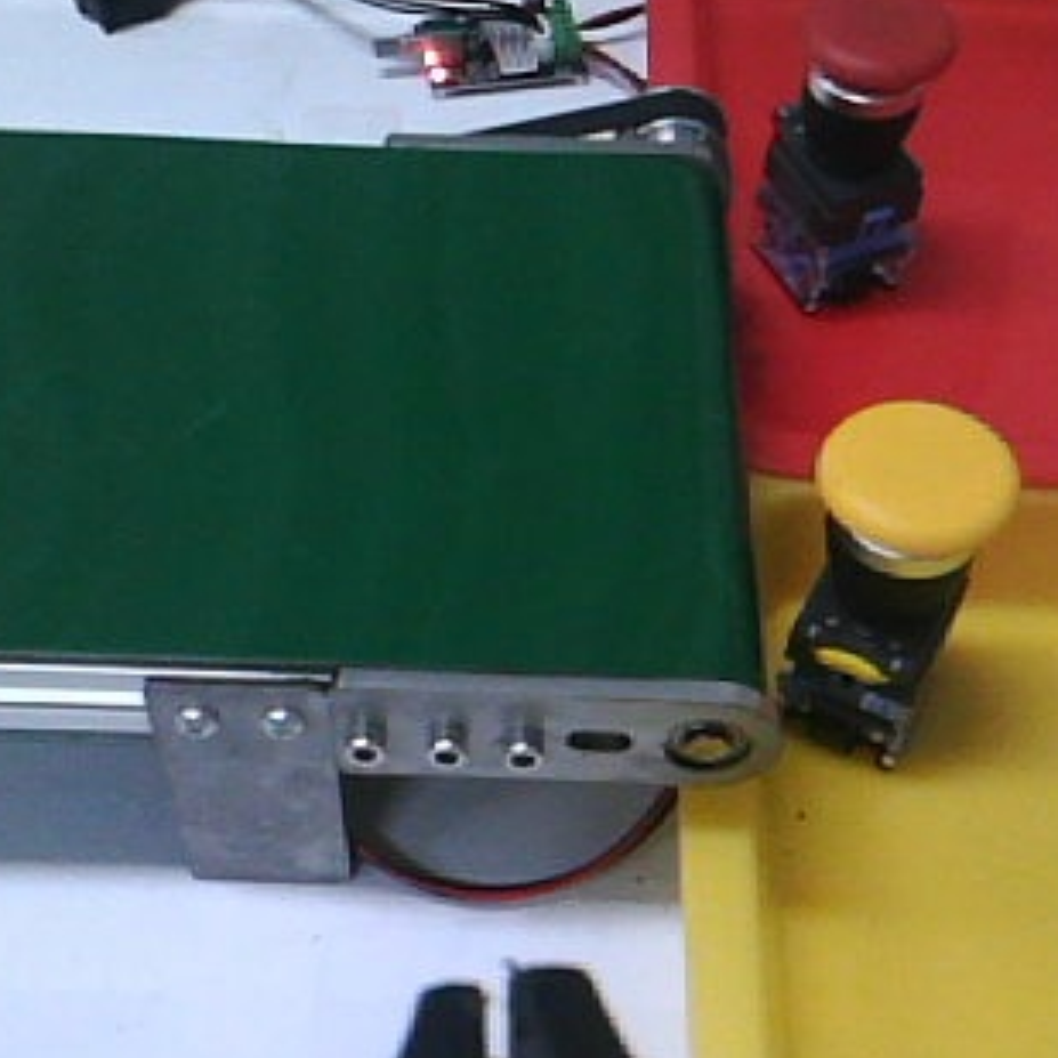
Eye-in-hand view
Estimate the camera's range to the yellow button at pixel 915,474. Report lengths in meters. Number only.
0.318
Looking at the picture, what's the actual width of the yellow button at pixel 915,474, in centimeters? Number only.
3.6
